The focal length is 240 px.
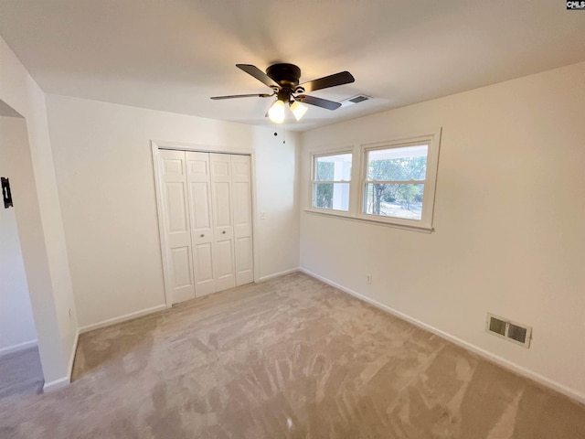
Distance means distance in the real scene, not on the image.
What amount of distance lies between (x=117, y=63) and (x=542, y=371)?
13.1ft

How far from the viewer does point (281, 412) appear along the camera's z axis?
1685mm

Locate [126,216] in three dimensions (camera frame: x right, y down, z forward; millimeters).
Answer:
(-1874, -36, 2713)

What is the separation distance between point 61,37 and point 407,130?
287 cm

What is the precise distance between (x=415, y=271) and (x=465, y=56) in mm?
2009

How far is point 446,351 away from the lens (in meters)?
2.30

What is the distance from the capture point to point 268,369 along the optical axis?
2.08 m

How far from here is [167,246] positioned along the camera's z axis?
3041mm

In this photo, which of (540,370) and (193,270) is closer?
(540,370)

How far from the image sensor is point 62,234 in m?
2.35

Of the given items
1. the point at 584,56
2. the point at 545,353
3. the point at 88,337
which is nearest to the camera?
the point at 584,56

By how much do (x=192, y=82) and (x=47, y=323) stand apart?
2.19 meters

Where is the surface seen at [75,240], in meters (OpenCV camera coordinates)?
(-2.24, 0.21, 2.48)

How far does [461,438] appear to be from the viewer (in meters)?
1.52

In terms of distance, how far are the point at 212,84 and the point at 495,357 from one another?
347 centimetres

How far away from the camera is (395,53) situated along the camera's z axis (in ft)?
5.10

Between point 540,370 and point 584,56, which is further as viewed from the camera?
point 540,370

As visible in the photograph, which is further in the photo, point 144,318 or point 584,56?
point 144,318

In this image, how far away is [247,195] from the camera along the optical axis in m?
3.65

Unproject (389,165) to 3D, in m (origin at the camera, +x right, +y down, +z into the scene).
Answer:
(1.18, -0.66, 2.91)

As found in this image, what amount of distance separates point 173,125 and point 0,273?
2158mm

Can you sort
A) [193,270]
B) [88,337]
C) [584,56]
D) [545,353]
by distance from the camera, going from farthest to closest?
[193,270] > [88,337] > [545,353] > [584,56]

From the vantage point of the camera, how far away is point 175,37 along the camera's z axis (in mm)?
1370
